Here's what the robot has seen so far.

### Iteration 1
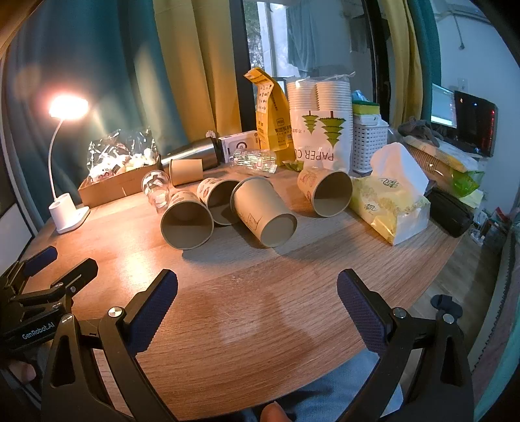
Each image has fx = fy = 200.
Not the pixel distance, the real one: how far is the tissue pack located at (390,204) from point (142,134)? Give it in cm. 64.3 centimetres

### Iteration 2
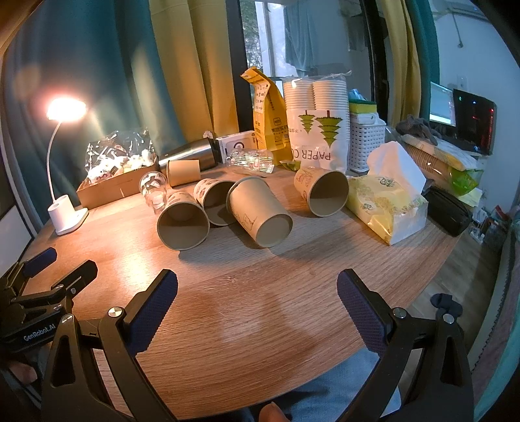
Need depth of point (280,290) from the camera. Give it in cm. 19.7 centimetres
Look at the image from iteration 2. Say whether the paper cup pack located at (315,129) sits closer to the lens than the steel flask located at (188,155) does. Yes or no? yes
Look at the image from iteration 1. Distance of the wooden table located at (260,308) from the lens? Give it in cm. 18.0 centimetres
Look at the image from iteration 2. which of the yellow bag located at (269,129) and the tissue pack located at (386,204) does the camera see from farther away the yellow bag
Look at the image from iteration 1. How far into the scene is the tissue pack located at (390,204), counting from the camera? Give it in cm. 22.8 centimetres
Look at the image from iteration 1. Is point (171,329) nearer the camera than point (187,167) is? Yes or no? yes
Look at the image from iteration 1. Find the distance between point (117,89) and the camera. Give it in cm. 39.9 centimetres
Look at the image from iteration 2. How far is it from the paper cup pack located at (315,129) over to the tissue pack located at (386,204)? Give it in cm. 22.2 centimetres
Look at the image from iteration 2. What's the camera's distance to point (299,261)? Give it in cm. 23.0 centimetres
